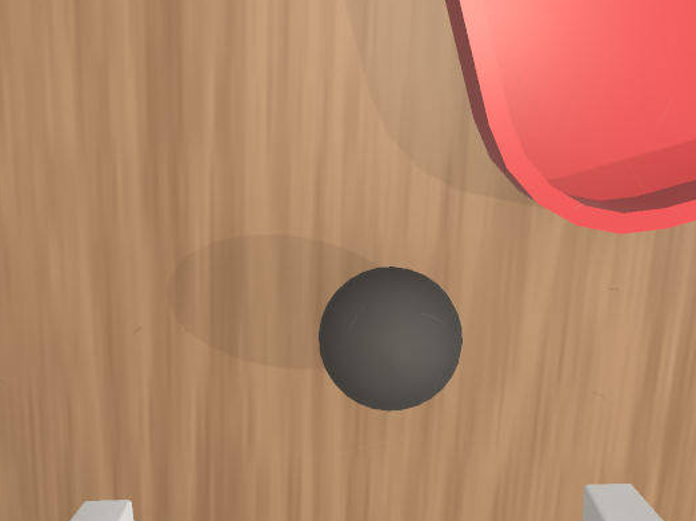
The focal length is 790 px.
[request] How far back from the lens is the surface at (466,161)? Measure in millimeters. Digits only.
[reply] 228
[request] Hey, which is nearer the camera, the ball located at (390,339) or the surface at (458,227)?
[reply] ball located at (390,339)
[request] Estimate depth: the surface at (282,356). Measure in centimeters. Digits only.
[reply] 24.1
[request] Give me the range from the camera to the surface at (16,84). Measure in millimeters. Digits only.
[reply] 219
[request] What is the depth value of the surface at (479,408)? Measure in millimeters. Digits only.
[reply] 247
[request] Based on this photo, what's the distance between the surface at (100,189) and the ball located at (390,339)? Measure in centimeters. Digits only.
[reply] 9.5
